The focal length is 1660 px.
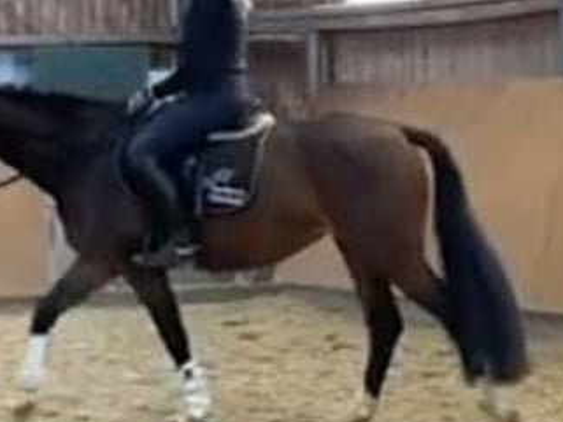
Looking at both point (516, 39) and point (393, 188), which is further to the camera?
point (516, 39)

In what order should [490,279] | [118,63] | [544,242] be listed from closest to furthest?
[490,279] < [544,242] < [118,63]

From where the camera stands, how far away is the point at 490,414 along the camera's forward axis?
5178 millimetres

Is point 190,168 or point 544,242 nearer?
point 190,168

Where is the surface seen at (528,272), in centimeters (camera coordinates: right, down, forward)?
(123, 31, 827)

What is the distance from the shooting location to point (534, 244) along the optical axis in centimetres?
827

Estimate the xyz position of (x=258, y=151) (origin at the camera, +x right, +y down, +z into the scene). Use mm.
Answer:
(-74, -194, 5377)

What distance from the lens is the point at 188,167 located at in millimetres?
5343

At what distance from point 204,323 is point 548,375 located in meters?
2.49

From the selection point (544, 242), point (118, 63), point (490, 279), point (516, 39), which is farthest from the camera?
point (118, 63)

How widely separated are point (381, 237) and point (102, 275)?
91 centimetres

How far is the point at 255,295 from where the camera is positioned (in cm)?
992

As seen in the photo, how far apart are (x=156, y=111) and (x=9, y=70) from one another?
7156 millimetres

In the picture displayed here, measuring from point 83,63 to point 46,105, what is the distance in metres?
6.75

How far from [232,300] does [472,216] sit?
469 cm

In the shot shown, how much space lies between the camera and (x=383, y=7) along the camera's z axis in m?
11.4

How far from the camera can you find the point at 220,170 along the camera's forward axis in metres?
5.35

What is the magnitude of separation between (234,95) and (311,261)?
4.57 m

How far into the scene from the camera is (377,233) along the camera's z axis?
5.25m

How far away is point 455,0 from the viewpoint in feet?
35.6

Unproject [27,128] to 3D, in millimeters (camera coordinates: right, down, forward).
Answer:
(-852, -277, 5552)

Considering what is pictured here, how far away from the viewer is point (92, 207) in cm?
540

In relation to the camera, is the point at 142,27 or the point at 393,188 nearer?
the point at 393,188
